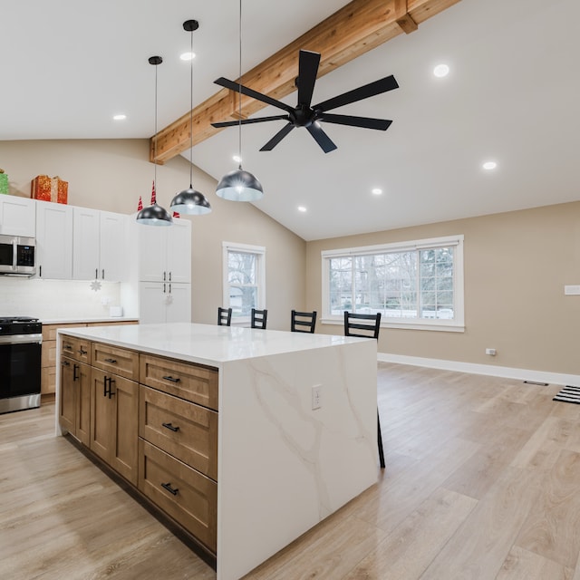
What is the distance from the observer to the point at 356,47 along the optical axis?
3.07 metres

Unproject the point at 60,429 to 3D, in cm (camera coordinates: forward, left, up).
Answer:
(315, 191, -116)

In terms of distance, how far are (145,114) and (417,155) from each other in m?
3.37

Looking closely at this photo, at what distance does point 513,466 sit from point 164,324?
2.94m

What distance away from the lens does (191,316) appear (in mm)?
6102

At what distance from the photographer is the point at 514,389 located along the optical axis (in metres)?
4.76

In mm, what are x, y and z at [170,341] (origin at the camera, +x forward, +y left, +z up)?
(2229, 700, -301)

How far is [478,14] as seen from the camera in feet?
9.56

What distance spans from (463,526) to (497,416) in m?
2.10

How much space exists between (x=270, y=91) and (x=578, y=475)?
3.98 metres

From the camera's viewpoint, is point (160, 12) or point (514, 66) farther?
point (514, 66)

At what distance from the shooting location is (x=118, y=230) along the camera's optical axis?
500 centimetres

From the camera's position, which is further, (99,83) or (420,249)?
(420,249)

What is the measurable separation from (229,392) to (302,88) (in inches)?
83.9

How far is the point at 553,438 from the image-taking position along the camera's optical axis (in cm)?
311

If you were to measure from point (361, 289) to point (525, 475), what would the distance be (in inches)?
199

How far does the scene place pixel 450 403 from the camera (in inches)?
161

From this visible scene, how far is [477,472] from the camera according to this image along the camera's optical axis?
2.50 metres

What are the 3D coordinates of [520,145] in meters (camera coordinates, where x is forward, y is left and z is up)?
(4.25, -2.58, 1.62)

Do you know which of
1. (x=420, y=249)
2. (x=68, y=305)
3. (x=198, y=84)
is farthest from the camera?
(x=420, y=249)

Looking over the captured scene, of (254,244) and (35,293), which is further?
(254,244)

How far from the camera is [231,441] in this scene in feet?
4.95

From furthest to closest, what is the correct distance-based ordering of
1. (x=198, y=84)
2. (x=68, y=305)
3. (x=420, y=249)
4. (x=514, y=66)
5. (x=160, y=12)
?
(x=420, y=249)
(x=68, y=305)
(x=198, y=84)
(x=514, y=66)
(x=160, y=12)
